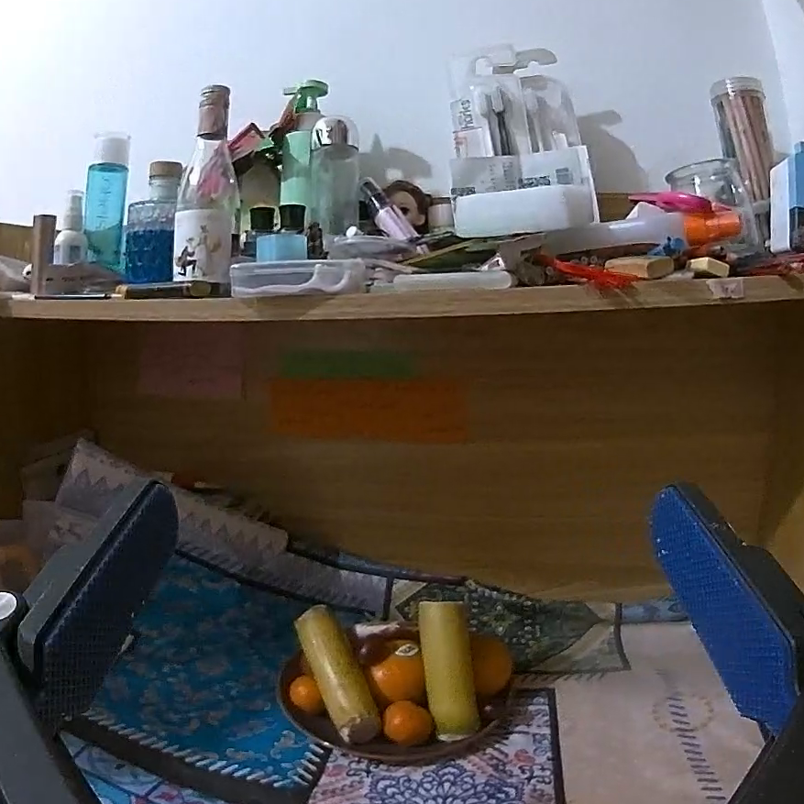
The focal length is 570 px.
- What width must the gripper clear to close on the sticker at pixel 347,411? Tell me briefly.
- I'd estimate 6.3 centimetres.
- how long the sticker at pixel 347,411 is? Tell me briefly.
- I'd guess 20.9 centimetres.
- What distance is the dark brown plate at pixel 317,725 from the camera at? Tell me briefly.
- Depth: 35.4 centimetres.
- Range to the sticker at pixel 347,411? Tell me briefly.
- 57.4 centimetres from the camera.
